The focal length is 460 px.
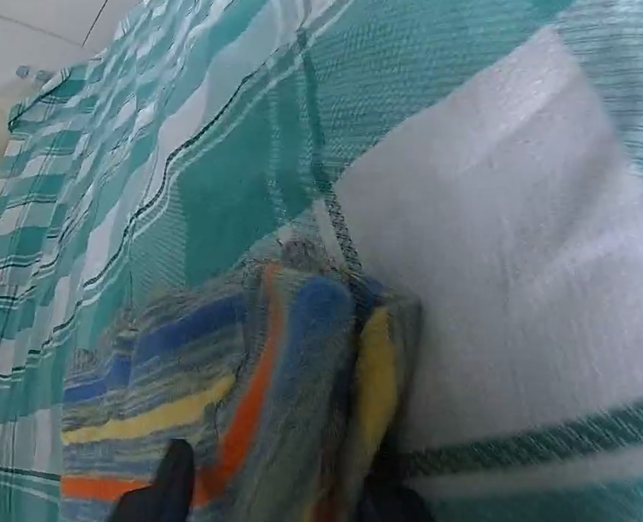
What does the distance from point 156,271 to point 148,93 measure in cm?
37.1

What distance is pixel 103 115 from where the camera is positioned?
818 millimetres

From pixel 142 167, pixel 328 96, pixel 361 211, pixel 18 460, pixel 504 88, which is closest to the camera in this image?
pixel 504 88

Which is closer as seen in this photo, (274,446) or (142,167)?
(274,446)

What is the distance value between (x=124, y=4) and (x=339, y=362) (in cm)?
215.2

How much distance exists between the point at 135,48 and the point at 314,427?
972mm

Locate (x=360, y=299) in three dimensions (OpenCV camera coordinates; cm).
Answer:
(0.8, 0.8, 9.7)

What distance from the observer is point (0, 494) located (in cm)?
51.8

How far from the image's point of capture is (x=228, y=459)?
0.301 ft

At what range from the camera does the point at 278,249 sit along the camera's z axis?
13.0cm

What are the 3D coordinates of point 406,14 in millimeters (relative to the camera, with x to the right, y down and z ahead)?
(25, -71, 115)

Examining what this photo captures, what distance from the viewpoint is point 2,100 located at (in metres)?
1.217

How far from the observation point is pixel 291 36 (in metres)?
0.175

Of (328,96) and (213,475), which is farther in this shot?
(328,96)

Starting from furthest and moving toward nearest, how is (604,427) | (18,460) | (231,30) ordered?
(18,460)
(231,30)
(604,427)

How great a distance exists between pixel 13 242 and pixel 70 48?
4.865 ft

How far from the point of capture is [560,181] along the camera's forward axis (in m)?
0.067

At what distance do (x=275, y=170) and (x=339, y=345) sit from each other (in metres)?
0.073

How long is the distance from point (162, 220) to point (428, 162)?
17.7cm

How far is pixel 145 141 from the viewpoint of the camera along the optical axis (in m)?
0.359

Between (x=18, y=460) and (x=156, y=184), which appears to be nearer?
(x=156, y=184)

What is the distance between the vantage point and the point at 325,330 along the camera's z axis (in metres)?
0.092

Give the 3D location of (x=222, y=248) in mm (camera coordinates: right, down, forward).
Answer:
(-35, -5, 160)
